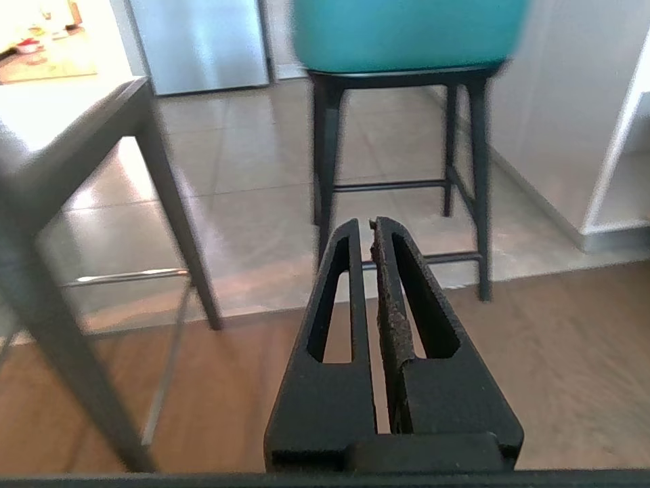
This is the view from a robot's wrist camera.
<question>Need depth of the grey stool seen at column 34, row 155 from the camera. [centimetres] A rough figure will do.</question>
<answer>45 centimetres</answer>
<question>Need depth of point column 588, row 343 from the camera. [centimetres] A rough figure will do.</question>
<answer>92 centimetres</answer>
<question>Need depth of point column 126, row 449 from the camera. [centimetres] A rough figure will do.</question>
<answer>55 centimetres</answer>
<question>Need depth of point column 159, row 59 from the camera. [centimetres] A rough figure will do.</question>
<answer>225 centimetres</answer>
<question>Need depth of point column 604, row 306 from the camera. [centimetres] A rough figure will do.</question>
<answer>99 centimetres</answer>
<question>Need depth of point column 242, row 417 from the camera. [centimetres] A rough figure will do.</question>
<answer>85 centimetres</answer>
